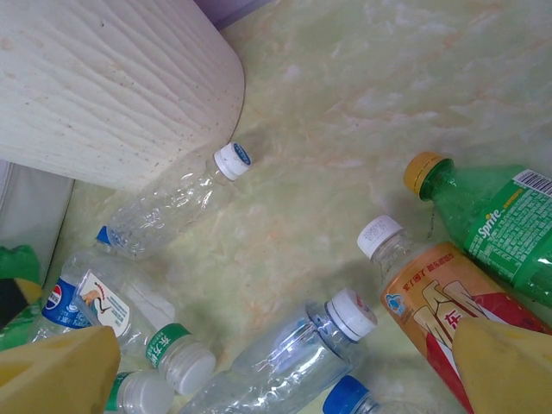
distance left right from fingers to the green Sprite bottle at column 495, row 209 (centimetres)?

11 centimetres to the right

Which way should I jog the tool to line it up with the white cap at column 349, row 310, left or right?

right

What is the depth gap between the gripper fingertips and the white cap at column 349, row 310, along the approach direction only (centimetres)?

10 centimetres

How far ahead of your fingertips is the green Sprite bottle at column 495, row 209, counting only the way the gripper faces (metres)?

0.09 metres

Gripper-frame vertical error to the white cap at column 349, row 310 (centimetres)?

8 centimetres down

